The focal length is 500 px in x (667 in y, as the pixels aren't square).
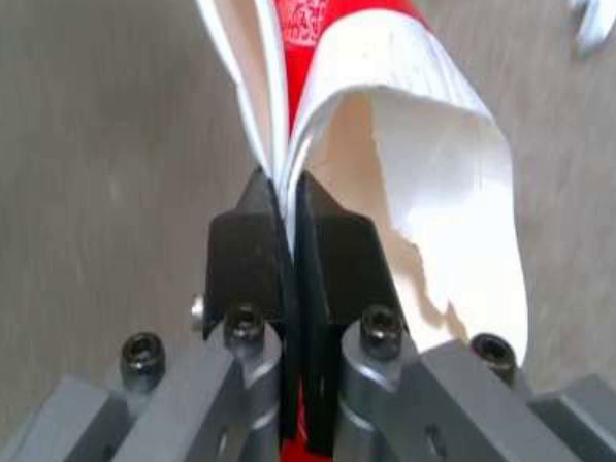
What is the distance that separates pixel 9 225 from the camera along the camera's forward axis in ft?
0.844

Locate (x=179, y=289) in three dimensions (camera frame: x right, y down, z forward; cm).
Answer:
(-7.1, 2.4, 27.1)

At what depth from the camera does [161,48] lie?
30.8 centimetres

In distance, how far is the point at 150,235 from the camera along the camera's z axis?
27.4 centimetres

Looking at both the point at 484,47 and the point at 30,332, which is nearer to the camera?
the point at 30,332

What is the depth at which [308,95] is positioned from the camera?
0.141 metres

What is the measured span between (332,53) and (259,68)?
21mm

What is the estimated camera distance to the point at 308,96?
0.459 feet

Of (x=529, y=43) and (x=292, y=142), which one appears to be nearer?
(x=292, y=142)

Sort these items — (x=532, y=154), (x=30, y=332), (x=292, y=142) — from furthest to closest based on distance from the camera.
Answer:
(x=532, y=154) → (x=30, y=332) → (x=292, y=142)

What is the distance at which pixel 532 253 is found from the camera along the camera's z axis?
327 mm

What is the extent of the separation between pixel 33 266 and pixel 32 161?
48mm

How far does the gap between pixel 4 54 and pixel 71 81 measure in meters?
0.044

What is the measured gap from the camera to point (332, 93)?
135 mm

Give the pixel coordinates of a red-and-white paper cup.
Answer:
[352, 88]

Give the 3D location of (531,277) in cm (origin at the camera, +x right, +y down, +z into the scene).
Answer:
(13.2, 2.0, 32.2)

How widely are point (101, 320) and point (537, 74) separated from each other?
1.020ft

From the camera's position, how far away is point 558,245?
332 mm
